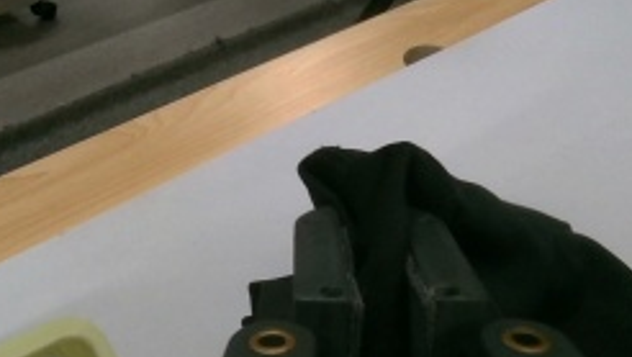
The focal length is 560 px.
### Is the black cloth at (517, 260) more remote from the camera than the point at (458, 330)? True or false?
true

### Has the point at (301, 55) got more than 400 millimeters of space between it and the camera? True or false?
true

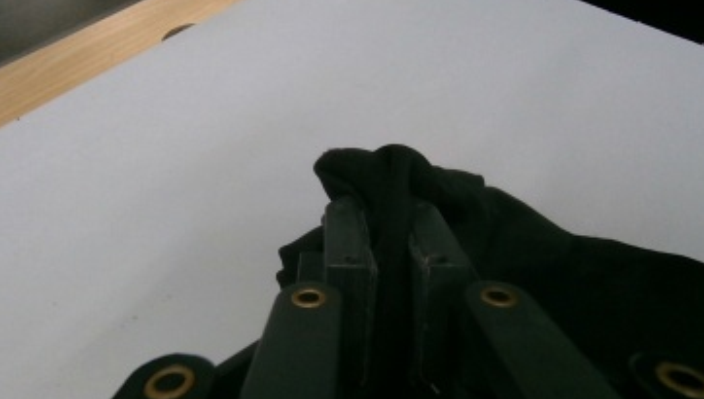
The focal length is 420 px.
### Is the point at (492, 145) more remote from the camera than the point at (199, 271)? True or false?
true

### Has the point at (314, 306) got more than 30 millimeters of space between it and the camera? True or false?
true

